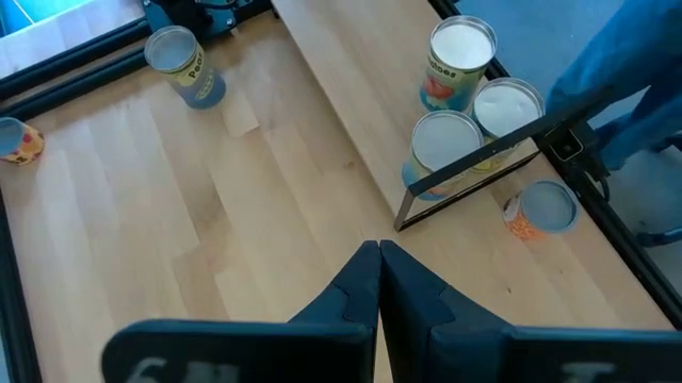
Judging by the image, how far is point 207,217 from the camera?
47.5 centimetres

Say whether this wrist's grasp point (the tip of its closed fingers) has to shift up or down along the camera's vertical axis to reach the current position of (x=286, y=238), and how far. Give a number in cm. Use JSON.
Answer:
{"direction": "down", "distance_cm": 3.9}

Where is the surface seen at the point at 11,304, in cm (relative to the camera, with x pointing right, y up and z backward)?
(-43.7, -14.4, -44.8)

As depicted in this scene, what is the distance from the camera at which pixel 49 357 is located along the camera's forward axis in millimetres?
436

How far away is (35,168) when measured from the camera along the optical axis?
0.52 meters

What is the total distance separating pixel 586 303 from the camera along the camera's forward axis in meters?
0.41

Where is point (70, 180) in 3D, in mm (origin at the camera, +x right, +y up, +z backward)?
(-405, 22, -506)

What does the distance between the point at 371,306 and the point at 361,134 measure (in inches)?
15.49

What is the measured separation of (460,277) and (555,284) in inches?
4.52

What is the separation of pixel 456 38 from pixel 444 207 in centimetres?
20.6

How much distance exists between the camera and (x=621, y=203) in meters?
1.23

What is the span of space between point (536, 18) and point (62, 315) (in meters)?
1.86

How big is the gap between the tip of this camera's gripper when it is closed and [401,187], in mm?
318

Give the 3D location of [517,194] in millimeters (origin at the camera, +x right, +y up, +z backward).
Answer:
(230, 1, -456)

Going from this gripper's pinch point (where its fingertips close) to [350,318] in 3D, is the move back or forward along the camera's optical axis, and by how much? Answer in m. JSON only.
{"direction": "back", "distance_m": 0.050}

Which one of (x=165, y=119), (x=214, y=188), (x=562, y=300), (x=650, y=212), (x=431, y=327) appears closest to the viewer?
(x=431, y=327)

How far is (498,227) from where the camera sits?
0.45 m

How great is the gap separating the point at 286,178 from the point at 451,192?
222 mm

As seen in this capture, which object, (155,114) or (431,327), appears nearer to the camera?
(431,327)

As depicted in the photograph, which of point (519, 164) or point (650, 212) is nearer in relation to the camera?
point (519, 164)

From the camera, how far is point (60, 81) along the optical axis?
0.55 meters

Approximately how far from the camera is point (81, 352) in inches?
17.17

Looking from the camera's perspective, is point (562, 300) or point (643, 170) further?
point (643, 170)

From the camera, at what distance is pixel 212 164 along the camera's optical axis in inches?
19.58

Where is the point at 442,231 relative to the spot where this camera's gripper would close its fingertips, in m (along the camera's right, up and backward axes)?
(0.118, -0.028, -0.339)

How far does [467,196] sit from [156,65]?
43.6 centimetres

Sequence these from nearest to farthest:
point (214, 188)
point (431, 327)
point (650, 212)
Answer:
point (431, 327) < point (214, 188) < point (650, 212)
